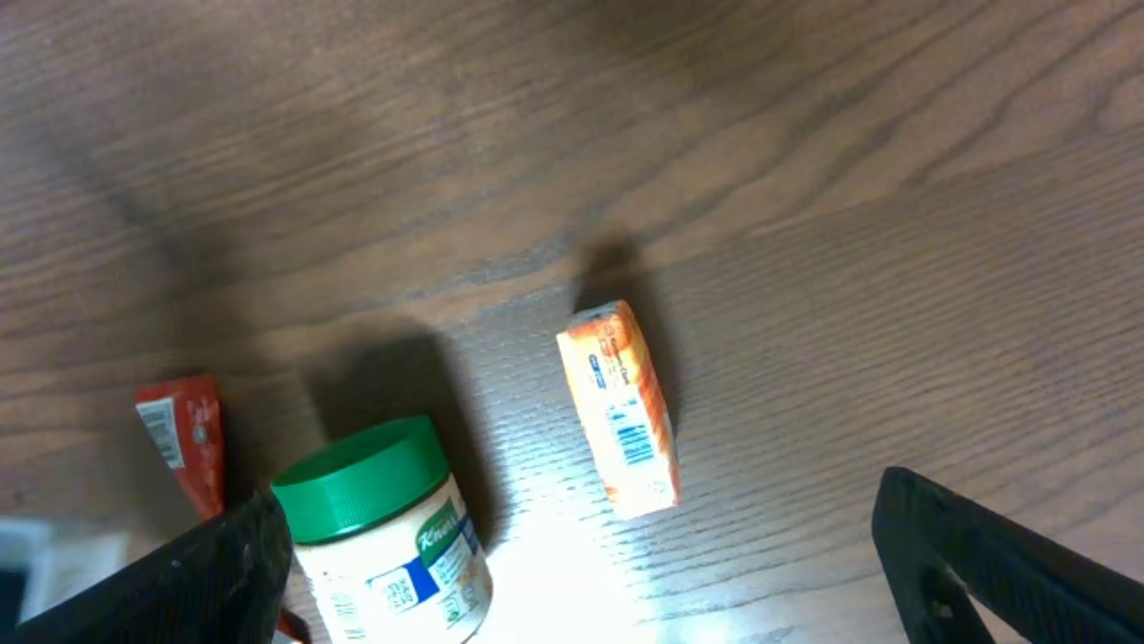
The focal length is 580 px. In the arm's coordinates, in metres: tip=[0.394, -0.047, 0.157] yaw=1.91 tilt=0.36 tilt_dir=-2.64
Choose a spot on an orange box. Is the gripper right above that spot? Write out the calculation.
Orange box: pixel (614, 383)
Going straight down, the gripper lands at: (587, 393)
Gap right in the image ≈ 0.010 m
Gap up in the image ≈ 0.004 m
Image right, in the arm's axes = (cos(yaw), sin(yaw)) = (cos(1.91), sin(1.91)) = (-0.333, 0.943)
Image up, in the arm's axes = (-sin(yaw), cos(yaw)) = (-0.943, -0.333)
Move = gap right × image right + gap up × image up = 0.010 × (-0.333, 0.943) + 0.004 × (-0.943, -0.333) = (-0.007, 0.008) m
Goal = tip + move = (0.394, -0.047) + (-0.007, 0.008) = (0.387, -0.039) m
Length of the move = √((-0.007)² + 0.008²) = 0.011 m
Lined up (within 0.02 m)? 0.011 < 0.02, so yes
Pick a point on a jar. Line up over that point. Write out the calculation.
Jar: pixel (386, 546)
Going straight down, the gripper lands at: (587, 393)
Gap right in the image ≈ -0.071 m
Gap up in the image ≈ -0.055 m
Image right, in the arm's axes = (cos(yaw), sin(yaw)) = (cos(1.91), sin(1.91)) = (-0.333, 0.943)
Image up, in the arm's axes = (-sin(yaw), cos(yaw)) = (-0.943, -0.333)
Move = gap right × image right + gap up × image up = -0.071 × (-0.333, 0.943) + (-0.055) × (-0.943, -0.333) = (0.076, -0.049) m
Goal = tip + move = (0.394, -0.047) + (0.076, -0.049) = (0.470, -0.096) m
Length of the move = √(0.076² + (-0.049)²) = 0.090 m
Lined up to begin with (within 0.02 m)? 0.090 ≥ 0.02, so no
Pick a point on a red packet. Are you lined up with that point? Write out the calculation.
Red packet: pixel (176, 405)
Going straight down, the gripper lands at: (587, 393)
Gap right in the image ≈ -0.188 m
Gap up in the image ≈ -0.017 m
Image right, in the arm's axes = (cos(yaw), sin(yaw)) = (cos(1.91), sin(1.91)) = (-0.333, 0.943)
Image up, in the arm's axes = (-sin(yaw), cos(yaw)) = (-0.943, -0.333)
Move = gap right × image right + gap up × image up = -0.188 × (-0.333, 0.943) + (-0.017) × (-0.943, -0.333) = (0.079, -0.172) m
Goal = tip + move = (0.394, -0.047) + (0.079, -0.172) = (0.473, -0.219) m
Length of the move = √(0.079² + (-0.172)²) = 0.189 m
Lined up (within 0.02 m)? 0.189 ≥ 0.02, so no
